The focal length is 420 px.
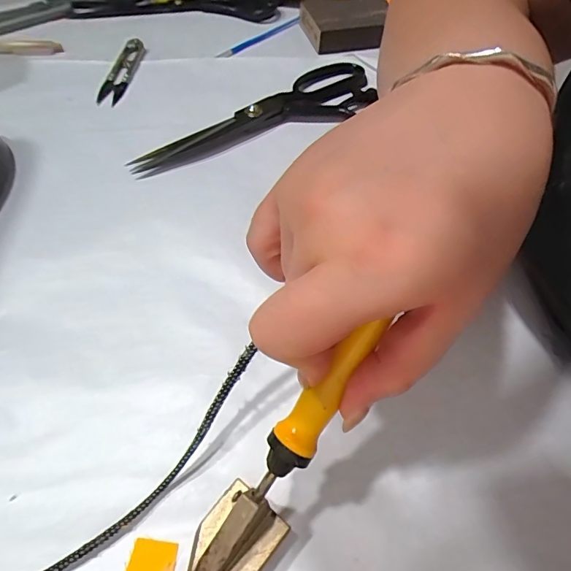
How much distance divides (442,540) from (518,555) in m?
0.038

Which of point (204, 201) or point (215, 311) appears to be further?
point (204, 201)

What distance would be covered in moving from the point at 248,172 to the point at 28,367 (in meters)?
0.224

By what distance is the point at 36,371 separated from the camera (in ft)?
0.823

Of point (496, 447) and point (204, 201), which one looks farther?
point (204, 201)

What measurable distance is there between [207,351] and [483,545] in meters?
0.181

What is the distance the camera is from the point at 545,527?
21.9cm

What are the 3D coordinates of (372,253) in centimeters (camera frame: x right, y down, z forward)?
(2.6, -0.9, 12.5)

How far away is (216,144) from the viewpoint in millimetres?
359

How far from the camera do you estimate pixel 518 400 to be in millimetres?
250

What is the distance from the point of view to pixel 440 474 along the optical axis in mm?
229

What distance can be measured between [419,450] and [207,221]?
21.4 centimetres

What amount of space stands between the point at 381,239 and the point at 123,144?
0.315 meters

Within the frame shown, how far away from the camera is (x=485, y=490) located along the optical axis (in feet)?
0.738

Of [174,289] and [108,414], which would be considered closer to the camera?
[108,414]

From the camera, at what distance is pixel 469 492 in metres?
0.224

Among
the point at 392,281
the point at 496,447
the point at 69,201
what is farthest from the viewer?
the point at 69,201

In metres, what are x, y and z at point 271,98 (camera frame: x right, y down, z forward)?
(-0.013, -0.174, 0.389)

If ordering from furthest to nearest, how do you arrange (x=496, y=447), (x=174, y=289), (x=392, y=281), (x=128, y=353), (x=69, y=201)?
(x=69, y=201)
(x=174, y=289)
(x=128, y=353)
(x=496, y=447)
(x=392, y=281)

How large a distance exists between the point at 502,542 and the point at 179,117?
401 millimetres

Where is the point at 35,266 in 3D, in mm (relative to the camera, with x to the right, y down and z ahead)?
(-174, -13, 293)

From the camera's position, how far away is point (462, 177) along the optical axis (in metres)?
0.134

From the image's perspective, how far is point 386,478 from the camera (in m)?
0.227
